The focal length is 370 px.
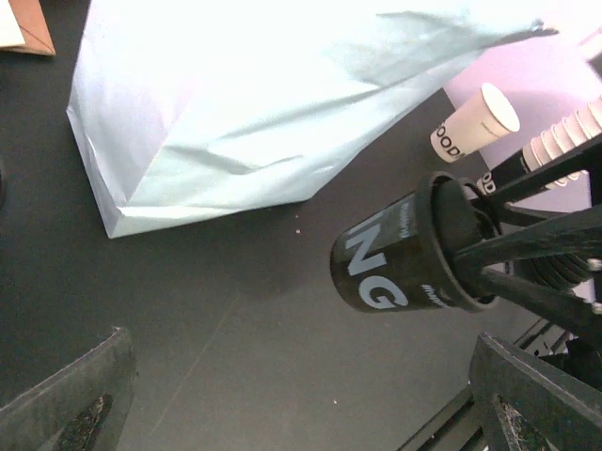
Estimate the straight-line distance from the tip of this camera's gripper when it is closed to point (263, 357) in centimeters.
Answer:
22.3

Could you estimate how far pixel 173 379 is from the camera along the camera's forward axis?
260mm

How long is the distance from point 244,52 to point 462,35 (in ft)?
0.300

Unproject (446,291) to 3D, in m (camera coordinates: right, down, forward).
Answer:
(0.078, 0.034, 0.199)

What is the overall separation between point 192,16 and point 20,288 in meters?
0.203

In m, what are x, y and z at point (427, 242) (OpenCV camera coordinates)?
(0.068, 0.008, 0.199)

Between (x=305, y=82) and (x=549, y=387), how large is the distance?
141 millimetres

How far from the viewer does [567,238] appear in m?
0.148

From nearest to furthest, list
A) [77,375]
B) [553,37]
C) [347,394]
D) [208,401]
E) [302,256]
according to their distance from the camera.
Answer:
[77,375], [208,401], [347,394], [302,256], [553,37]

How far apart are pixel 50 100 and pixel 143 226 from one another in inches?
5.36

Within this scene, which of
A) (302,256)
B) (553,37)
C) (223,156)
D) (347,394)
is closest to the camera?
(223,156)

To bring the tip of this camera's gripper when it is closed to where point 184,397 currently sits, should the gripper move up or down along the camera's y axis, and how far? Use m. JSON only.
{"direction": "down", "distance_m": 0.087}

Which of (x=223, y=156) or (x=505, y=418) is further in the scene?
(x=223, y=156)

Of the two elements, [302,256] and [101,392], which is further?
[302,256]

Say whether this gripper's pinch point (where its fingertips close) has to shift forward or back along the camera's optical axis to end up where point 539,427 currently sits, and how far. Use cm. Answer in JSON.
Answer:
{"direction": "back", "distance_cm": 2.7}

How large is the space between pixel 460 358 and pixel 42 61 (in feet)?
1.693

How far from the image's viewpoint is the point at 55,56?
12.26 inches

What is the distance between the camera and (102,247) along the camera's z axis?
0.270 metres

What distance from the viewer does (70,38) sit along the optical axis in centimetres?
32.6

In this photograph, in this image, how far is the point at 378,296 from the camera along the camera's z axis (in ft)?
0.780

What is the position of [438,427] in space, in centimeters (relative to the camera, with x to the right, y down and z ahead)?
(14.0, 20.4, 37.3)

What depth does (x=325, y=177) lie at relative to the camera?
30.7 cm

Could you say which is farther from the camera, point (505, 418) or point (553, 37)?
point (553, 37)

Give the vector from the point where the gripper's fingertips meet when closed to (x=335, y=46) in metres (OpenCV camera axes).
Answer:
(0.013, -0.106, 0.051)

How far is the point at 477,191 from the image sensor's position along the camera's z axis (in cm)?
24.4

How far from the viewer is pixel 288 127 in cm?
20.0

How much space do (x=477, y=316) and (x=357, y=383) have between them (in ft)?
0.764
